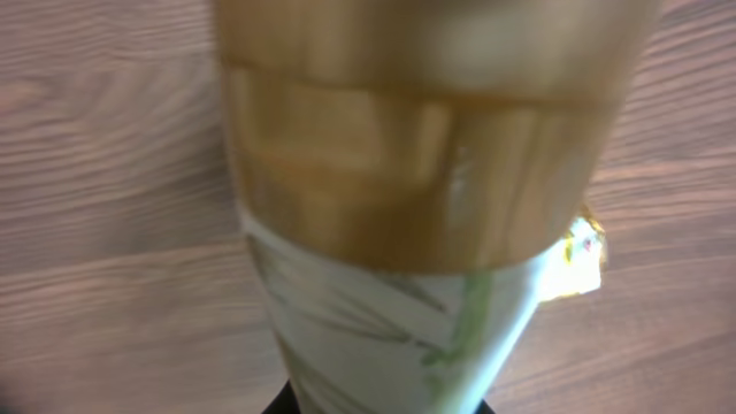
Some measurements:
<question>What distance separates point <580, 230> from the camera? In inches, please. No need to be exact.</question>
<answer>Somewhere near 10 in.</answer>
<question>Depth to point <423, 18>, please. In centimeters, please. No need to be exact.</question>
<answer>Maybe 24 cm.</answer>
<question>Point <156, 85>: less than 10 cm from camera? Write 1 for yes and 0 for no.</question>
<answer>0</answer>
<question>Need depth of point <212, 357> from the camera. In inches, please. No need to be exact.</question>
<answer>I'd say 12 in.</answer>
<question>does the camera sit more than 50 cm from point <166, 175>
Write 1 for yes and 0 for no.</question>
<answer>0</answer>
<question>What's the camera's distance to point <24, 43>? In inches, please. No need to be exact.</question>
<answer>Roughly 9 in.</answer>
